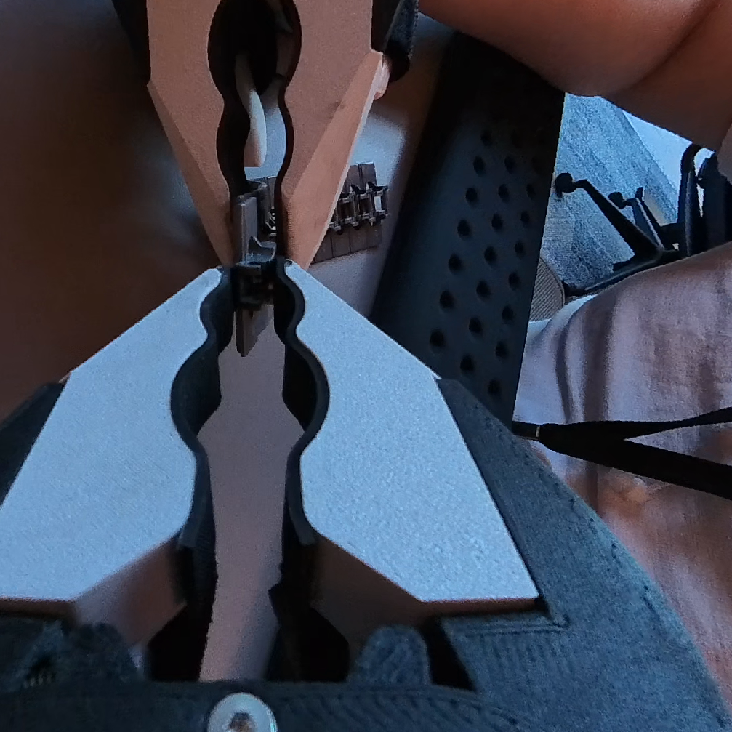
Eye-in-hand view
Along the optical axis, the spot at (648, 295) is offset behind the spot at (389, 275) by 120 millimeters.
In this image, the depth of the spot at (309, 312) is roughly 112 millimeters.
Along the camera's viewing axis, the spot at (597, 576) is 74 millimeters out.
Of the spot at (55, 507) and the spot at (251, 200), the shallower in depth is the spot at (55, 507).
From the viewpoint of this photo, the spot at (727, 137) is 390 millimeters away.
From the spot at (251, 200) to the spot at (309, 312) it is 51 millimeters.
